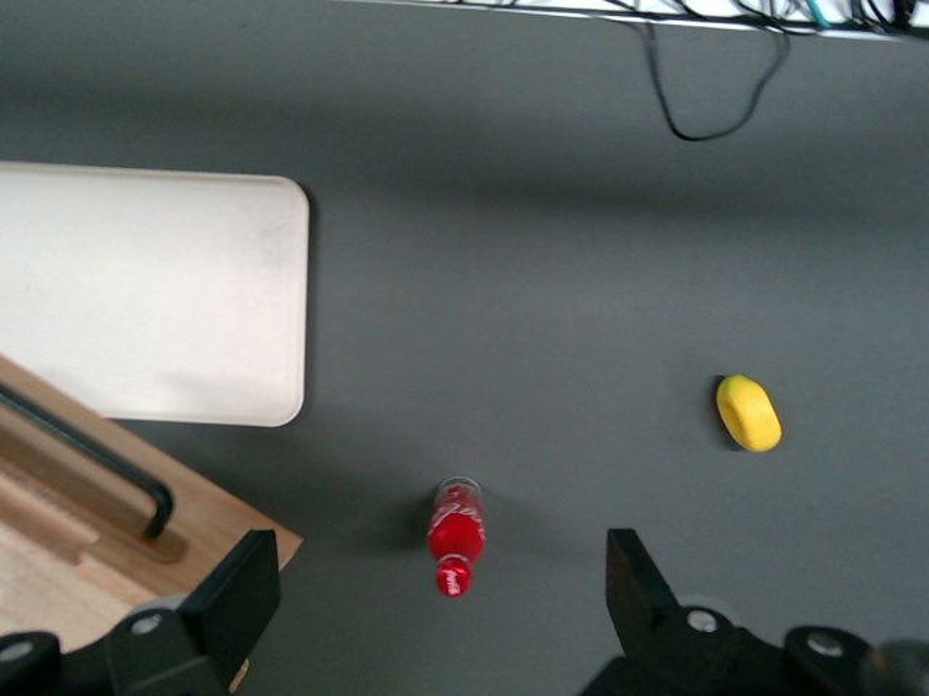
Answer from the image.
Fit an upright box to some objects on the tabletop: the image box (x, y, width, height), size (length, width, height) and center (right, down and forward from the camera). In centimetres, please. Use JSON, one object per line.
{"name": "red soda bottle", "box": [427, 477, 58, 120], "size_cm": [4.9, 4.0, 19.0], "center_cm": [-0.6, 16.8, 53.4]}
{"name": "yellow mango", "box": [716, 374, 66, 78], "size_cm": [8.0, 4.4, 5.4], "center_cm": [29.6, 6.7, 59.0]}

